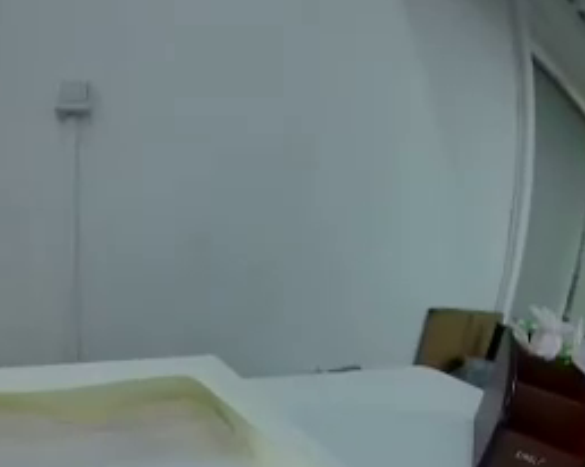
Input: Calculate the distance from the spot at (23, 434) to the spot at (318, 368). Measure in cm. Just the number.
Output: 109.3
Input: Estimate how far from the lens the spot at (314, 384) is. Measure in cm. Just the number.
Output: 45.5
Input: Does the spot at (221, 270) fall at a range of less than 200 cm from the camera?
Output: Yes
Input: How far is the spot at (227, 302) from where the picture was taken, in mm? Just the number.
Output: 972
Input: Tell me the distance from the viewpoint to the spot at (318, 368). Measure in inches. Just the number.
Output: 46.4
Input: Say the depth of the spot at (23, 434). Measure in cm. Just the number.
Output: 17.3
